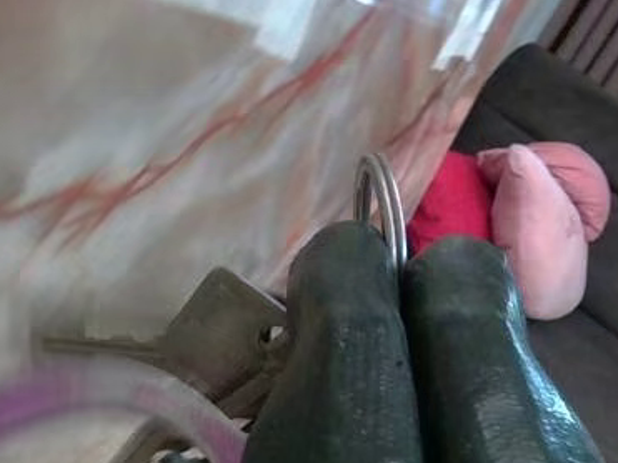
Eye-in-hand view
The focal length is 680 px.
How much farther than pixel (x=363, y=34) is pixel (x=358, y=115) from the camera? Answer in millimetres. A rough figure will do. Number only.
Answer: 59
which of pixel (x=412, y=145) and pixel (x=2, y=235) does the camera see from farther away
Answer: pixel (x=412, y=145)
Camera distance of pixel (x=338, y=5)? Answer in millimetres. A rough figure will do. Number only.
Answer: 288
From the viewpoint of this shot, is pixel (x=435, y=263) under 200 mm away? (yes/no)
Answer: yes
Compute the depth of pixel (x=503, y=340) in camera coordinates. Answer in millimetres. A rough figure will do. Number only.
Answer: 67
